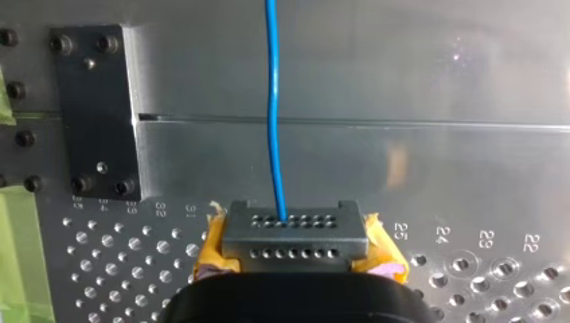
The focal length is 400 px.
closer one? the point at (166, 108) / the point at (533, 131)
the point at (533, 131)
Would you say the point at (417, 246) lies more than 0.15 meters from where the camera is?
yep
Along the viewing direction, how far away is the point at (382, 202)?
about 0.208 meters
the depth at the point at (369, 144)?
about 0.202 meters
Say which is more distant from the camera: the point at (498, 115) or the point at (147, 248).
the point at (147, 248)
